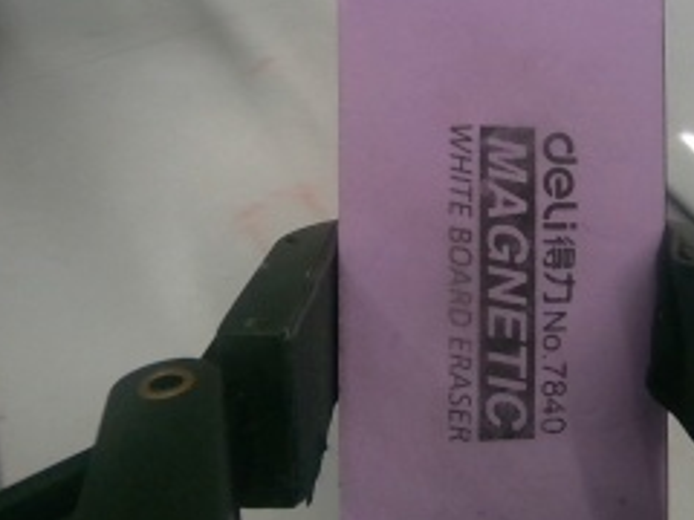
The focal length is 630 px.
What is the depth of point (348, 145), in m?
0.09
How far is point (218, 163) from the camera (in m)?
0.23
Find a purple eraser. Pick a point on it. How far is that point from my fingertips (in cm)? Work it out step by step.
Where the fingertips would meet: at (490, 281), depth ≈ 11.2 cm
Purple eraser: at (504, 460), depth ≈ 9.4 cm
Forward = object depth - fingertip depth = 9.4 - 11.2 = -1.8 cm
Right of the fingertips ≈ 0.1 cm
Down from the fingertips ≈ 2.6 cm
Straight-line distance = √(forward² + right² + down²) = √((-1.8)² + 0.1² + 2.6²) = 3.2 cm
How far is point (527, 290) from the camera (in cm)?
9.4
